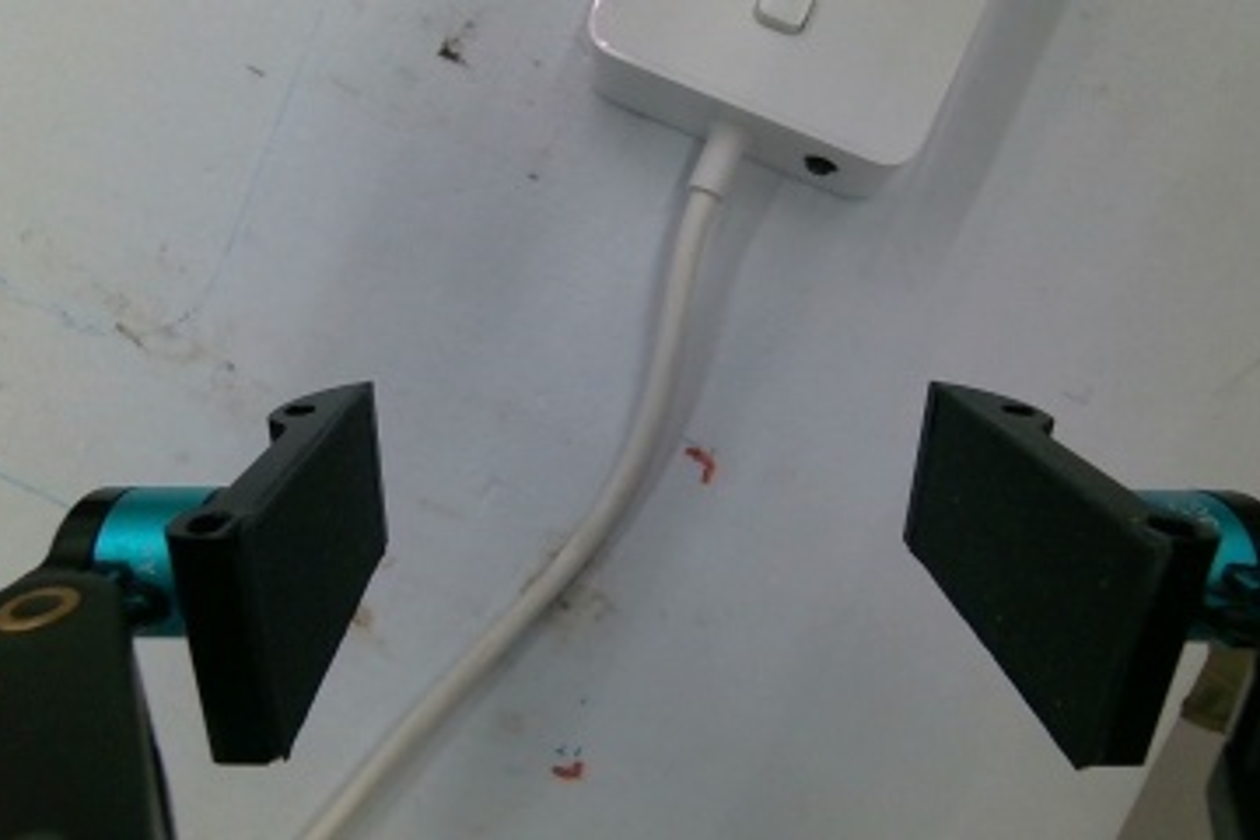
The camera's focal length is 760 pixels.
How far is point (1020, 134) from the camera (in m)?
0.204
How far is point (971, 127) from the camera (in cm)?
20.5
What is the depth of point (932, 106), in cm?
17.9
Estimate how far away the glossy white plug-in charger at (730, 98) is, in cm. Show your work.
Physical size ≈ 8.3 cm
Edges: (610, 98), (943, 98)
Apparent size = 943 - 610 = 333 px
Depth = focal length × physical size / apparent size = 760 × 8.3 / 333 = 18.9 cm
